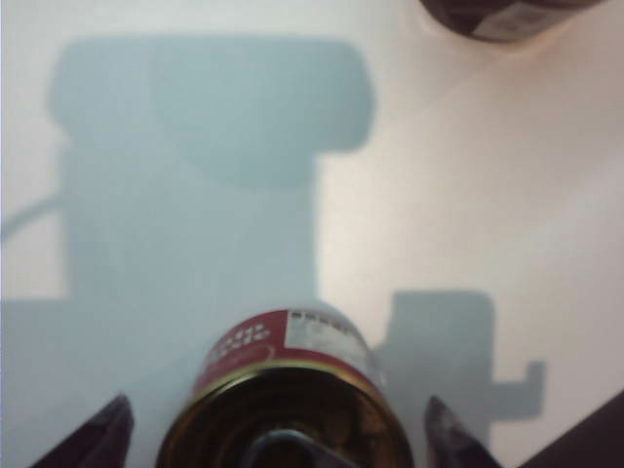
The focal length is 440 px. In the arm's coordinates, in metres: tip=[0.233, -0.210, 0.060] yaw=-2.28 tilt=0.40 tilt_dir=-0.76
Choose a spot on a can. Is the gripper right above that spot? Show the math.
Can: at (287, 394)
Going straight down, the gripper lands at: (277, 412)
Offset right in the picture ≈ 0.002 m
Offset up in the picture ≈ 0.007 m
Picture right, in the arm's axes = (cos(yaw), sin(yaw)) = (cos(-2.28), sin(-2.28)) = (-0.651, -0.759)
Picture up, in the arm's axes = (-sin(yaw), cos(yaw)) = (0.759, -0.651)
Move = offset right * picture right + offset up * picture up = 0.002 * (-0.651, -0.759) + 0.007 * (0.759, -0.651) = (0.004, -0.006) m
Goal = tip + move = (0.233, -0.210) + (0.004, -0.006) = (0.237, -0.216) m
Length of the move = sqrt(0.004^2 + (-0.006)^2) = 0.007 m
Lined up (within 0.02 m)? 0.007 < 0.02, so yes
